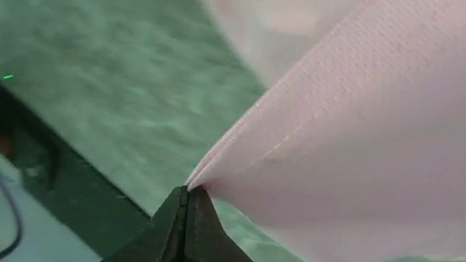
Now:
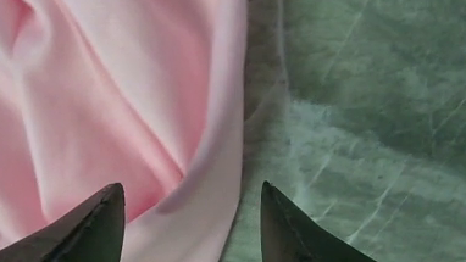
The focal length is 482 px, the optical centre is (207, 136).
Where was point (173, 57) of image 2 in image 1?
out of view
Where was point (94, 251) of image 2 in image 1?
on the gripper
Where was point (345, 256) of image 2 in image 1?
on the gripper
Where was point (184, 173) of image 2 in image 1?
out of view
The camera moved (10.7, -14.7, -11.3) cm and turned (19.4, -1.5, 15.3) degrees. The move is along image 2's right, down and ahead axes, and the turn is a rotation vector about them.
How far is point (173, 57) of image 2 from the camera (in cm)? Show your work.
Same point in image 1: out of view, so can't triangulate
Depth ≈ 17.1 cm
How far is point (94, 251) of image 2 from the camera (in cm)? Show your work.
Same point in image 1: it moves with the camera, so can't triangulate
Depth ≈ 11.2 cm
